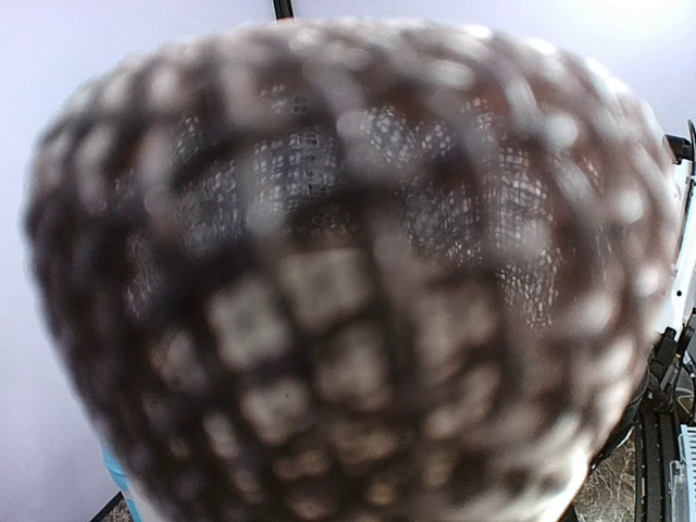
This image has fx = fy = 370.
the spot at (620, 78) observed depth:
19.0 inches
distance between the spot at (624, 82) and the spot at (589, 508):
27.0 inches
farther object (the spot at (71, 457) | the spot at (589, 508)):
The spot at (71, 457)
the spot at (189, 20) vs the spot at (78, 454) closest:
The spot at (78, 454)
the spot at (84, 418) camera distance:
17.2 inches
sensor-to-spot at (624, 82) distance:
18.9 inches
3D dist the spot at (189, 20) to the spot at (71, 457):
29.4 inches
